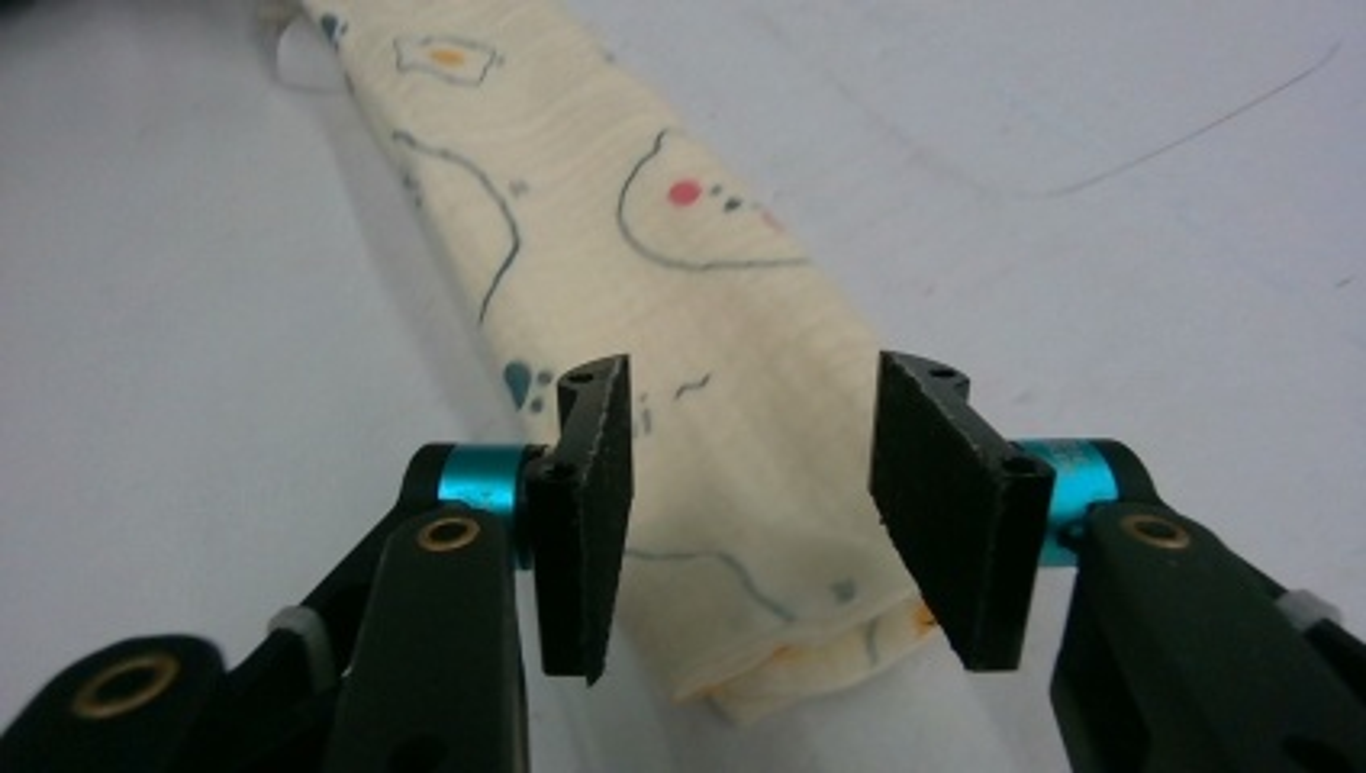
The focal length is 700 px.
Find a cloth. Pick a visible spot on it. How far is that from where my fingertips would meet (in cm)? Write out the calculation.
Where the fingertips would meet: pixel (737, 426), depth ~ 11.2 cm
Cloth: pixel (620, 249), depth ~ 15.2 cm
Ahead = object depth - fingertip depth = 15.2 - 11.2 = 4.0 cm
Right of the fingertips ~ -2.2 cm
Down from the fingertips ~ -3.6 cm
Total distance = sqrt(ahead**2 + right**2 + down**2) = sqrt(4.0**2 + (-2.2)**2 + (-3.6)**2) = 5.8 cm
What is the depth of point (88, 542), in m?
0.150
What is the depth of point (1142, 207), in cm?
17.9
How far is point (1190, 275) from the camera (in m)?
0.165
